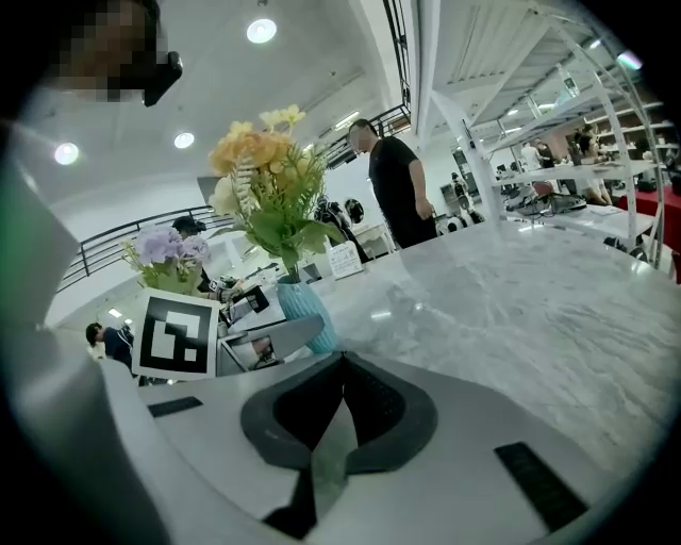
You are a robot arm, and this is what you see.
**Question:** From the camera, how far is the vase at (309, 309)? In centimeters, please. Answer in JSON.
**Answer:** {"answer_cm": 20.5}

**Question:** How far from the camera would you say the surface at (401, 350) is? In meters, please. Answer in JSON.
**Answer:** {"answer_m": 0.171}

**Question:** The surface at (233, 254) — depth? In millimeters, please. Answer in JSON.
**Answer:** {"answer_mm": 4197}

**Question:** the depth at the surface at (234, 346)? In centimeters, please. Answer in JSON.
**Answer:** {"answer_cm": 12.0}

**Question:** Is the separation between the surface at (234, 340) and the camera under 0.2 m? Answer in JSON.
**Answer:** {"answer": true}

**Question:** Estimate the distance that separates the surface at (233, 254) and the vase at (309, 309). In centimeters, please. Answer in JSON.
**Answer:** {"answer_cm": 517.2}

